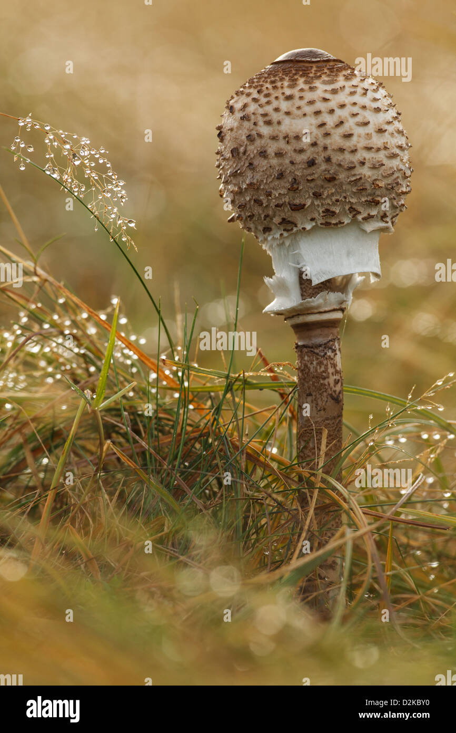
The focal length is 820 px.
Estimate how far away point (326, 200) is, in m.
0.28
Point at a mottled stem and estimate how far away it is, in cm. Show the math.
Location: (310, 433)
Edges: (316, 287), (325, 615)
Size in pixels = √((325 − 316)² + (615 − 287)²) = 328 px
Real size ≈ 12.3 cm
Distance from the camera = focal length × real size ÷ size in pixels = 820 × 12.3 ÷ 328 = 30.8 cm
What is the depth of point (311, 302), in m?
0.30
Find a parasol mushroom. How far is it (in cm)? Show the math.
Location: (313, 220)
Edges: (309, 48), (326, 598)
Size in pixels = √((326 − 309)² + (598 − 48)²) = 550 px
Real size ≈ 18.9 cm
Distance from the camera = focal length × real size ÷ size in pixels = 820 × 18.9 ÷ 550 = 28.2 cm
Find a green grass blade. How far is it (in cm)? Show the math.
Location: (107, 362)
Edges: (95, 409), (118, 299)
Size in pixels = √((118 − 95)² + (409 − 299)²) = 112 px
Real size ≈ 3.9 cm
Distance from the camera = focal length × real size ÷ size in pixels = 820 × 3.9 ÷ 112 = 28.6 cm
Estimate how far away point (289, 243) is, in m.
0.29
